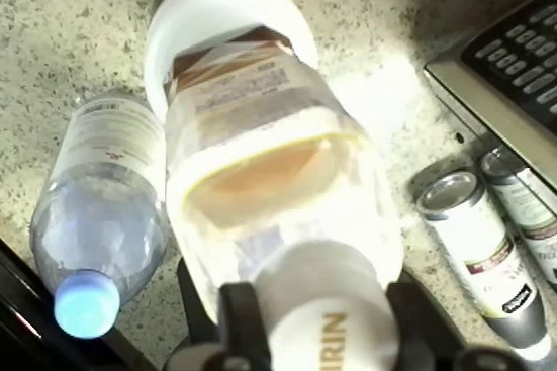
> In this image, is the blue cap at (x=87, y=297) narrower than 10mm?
no
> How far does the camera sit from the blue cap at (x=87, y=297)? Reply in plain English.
From the viewpoint of this photo, the blue cap at (x=87, y=297) is 362mm away.
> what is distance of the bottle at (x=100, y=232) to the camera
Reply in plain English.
The bottle at (x=100, y=232) has a depth from the camera of 402mm.
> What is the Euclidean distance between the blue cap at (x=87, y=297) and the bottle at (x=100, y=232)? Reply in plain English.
The blue cap at (x=87, y=297) and the bottle at (x=100, y=232) are 52mm apart.
